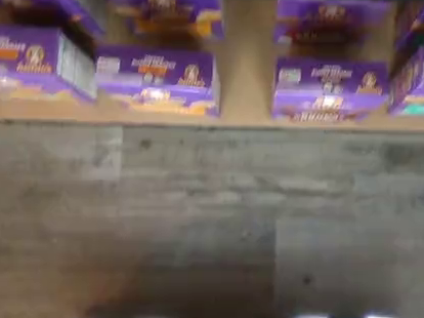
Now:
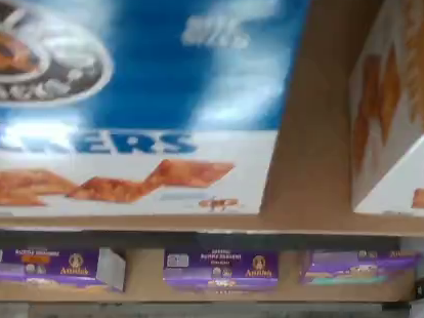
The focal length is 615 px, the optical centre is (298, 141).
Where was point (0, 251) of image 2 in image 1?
[117, 60]
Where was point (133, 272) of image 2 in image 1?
[226, 97]
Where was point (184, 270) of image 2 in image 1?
[297, 84]
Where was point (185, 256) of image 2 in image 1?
[298, 71]
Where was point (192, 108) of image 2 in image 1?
out of view
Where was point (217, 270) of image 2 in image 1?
[328, 86]
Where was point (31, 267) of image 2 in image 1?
[149, 76]
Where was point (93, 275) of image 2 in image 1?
[208, 86]
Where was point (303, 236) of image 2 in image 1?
out of view
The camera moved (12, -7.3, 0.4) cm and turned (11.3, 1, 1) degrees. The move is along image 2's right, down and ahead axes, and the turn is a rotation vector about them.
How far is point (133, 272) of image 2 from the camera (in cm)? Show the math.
Same point in image 1: (226, 97)
Lens distortion: small
Corrected for the turn = (226, 97) rotated by (-11.3, -1, -1) degrees = (215, 220)
Shift in x = 215 - 133 = 82 px
Pixels from centre = 215 - 298 = -83 px
Depth = (focal length * move right - pixels from centre * move ahead) / shift = (615 * 12 - (-83) * 0.4) / 82 = (7380 - (-33.2)) / 82 = 7413.2 / 82 = 90.4 cm
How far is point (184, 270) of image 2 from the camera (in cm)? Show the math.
Same point in image 1: (297, 84)
Lens distortion: small
Corrected for the turn = (297, 84) rotated by (-11.3, -1, -1) degrees = (286, 206)
Shift in x = 286 - 184 = 102 px
Pixels from centre = 286 - 298 = -12 px
Depth = (focal length * move right - pixels from centre * move ahead) / shift = (615 * 12 - (-12) * 0.4) / 102 = (7380 - (-4.8)) / 102 = 7384.8 / 102 = 72.4 cm
